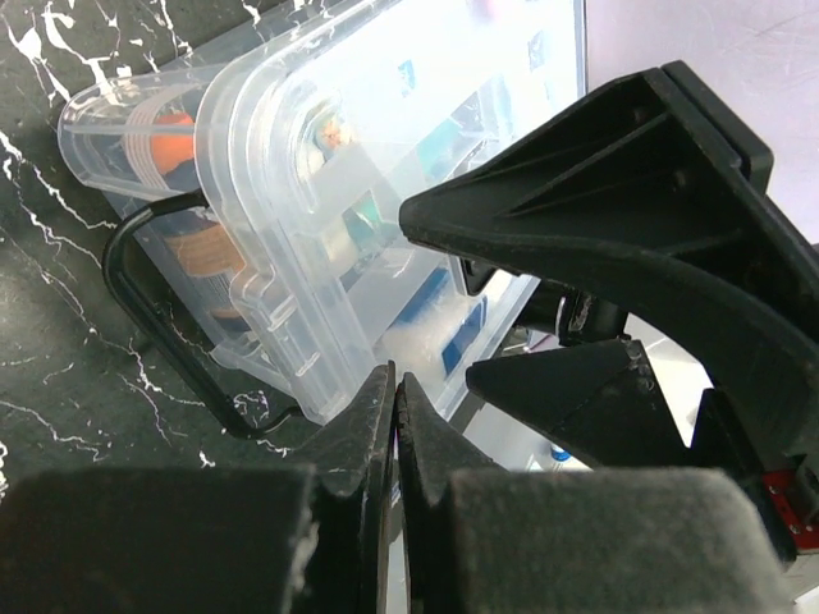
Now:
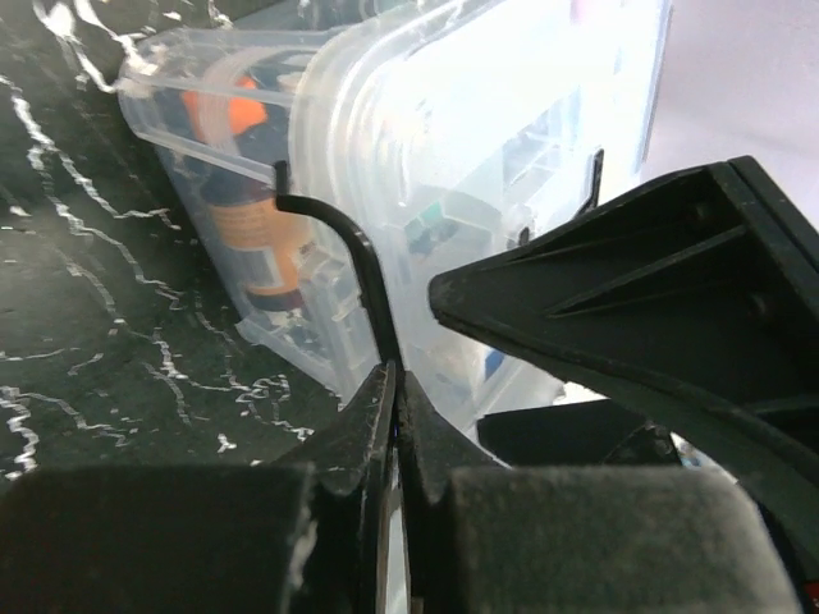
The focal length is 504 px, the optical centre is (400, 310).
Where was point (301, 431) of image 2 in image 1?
[284, 451]
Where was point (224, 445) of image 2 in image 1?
[205, 463]
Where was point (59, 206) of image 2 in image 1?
[33, 215]
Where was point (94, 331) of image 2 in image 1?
[66, 340]
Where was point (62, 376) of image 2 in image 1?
[34, 385]
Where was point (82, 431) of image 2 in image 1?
[56, 444]
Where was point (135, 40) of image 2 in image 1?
[102, 65]
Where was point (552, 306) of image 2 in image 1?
moved
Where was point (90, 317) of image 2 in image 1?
[61, 325]
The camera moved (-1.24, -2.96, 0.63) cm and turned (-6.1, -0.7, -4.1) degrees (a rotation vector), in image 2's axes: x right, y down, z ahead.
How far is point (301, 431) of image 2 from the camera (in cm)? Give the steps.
Same point in image 1: (284, 451)
Lens distortion: small
Corrected for the turn = (284, 451) rotated by (6.1, 0.7, 4.1) degrees = (285, 386)
Parallax in y = 386 − 431 = -45 px
Pixels from centre = 386 − 310 = 76 px
Depth = (focal length × move down − pixels from centre × move ahead) ÷ parallax = (504 × (-2.96) − 76 × 0.63) ÷ (-45) = (-1491.84 − 47.88) ÷ (-45) = -1539.72 ÷ (-45) = 34.2 cm
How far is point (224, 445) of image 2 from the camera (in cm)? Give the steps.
Same point in image 1: (205, 463)
Lens distortion: small
Corrected for the turn = (205, 463) rotated by (6.1, 0.7, 4.1) degrees = (208, 392)
Parallax in y = 392 − 445 = -53 px
Pixels from centre = 392 − 310 = 82 px
Depth = (focal length × move down − pixels from centre × move ahead) ÷ parallax = (504 × (-2.96) − 82 × 0.63) ÷ (-53) = (-1491.84 − 51.66) ÷ (-53) = -1543.5 ÷ (-53) = 29.1 cm
